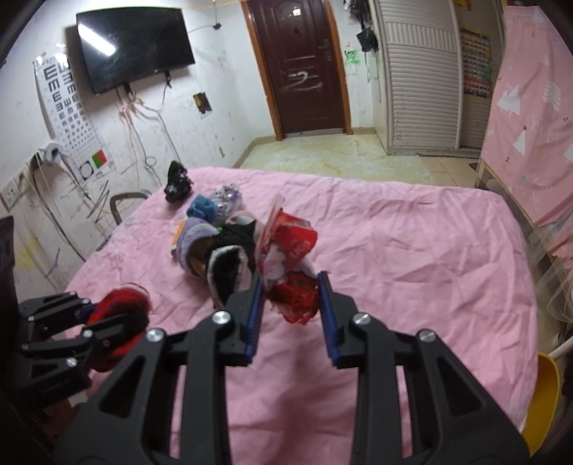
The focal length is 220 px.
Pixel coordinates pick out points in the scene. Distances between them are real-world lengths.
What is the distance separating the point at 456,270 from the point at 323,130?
254.9cm

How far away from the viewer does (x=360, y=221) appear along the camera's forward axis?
0.22 meters

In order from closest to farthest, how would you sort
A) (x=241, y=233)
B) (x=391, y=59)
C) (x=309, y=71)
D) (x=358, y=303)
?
1. (x=358, y=303)
2. (x=241, y=233)
3. (x=391, y=59)
4. (x=309, y=71)

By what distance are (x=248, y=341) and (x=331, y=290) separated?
46 millimetres

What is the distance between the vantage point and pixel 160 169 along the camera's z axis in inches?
45.44

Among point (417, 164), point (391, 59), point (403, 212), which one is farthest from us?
point (417, 164)

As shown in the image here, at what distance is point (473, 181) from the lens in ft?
4.37

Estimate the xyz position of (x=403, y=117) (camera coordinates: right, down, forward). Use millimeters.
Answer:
(973, -926, 1554)

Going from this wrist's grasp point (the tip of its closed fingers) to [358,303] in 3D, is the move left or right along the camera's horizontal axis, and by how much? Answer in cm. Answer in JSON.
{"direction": "right", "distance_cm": 5.0}

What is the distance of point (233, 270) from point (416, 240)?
16.0 centimetres

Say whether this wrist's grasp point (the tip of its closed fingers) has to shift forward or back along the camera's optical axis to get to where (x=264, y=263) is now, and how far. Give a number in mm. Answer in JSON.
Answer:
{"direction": "back", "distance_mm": 22}

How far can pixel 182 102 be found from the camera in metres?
1.28

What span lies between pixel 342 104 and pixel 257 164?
3.815 ft

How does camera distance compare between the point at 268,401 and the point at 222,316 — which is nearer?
the point at 222,316

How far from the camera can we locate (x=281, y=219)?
0.386 ft

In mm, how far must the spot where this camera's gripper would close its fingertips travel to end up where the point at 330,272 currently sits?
60

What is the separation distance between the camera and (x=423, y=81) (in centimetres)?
127.1

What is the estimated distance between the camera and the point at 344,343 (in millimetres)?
71

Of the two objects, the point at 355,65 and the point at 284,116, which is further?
the point at 284,116

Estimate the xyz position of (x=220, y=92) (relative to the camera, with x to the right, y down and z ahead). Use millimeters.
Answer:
(-683, -1290, 1786)

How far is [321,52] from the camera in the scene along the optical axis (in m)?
1.77

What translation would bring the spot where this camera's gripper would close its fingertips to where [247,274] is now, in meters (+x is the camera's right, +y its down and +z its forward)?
(-0.032, -0.001, 0.026)

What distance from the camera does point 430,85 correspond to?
4.190 feet

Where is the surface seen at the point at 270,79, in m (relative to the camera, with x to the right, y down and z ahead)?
(-0.220, -1.625, 2.063)

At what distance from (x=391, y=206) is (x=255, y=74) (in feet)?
8.13

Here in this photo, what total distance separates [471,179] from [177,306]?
2.06 metres

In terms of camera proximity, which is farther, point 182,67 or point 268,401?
point 182,67
